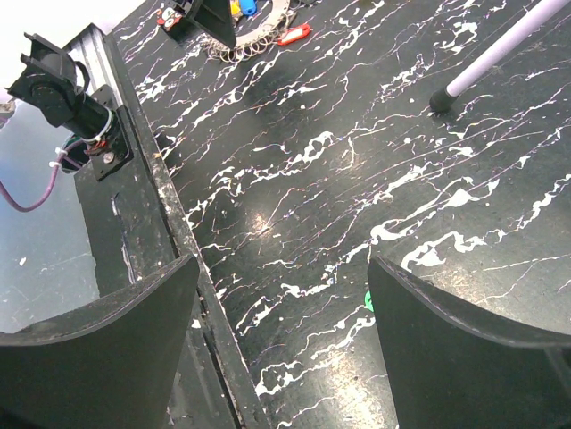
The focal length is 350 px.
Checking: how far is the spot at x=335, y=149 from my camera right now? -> The depth is 15.1 in.
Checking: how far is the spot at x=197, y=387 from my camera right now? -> The depth is 13.9 in.
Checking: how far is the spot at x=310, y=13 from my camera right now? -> The depth is 18.9 in.
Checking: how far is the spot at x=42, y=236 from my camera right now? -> The depth is 21.3 in.
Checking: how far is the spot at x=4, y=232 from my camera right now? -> The depth is 23.1 in.
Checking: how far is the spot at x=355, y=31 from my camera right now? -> The depth is 17.1 in.
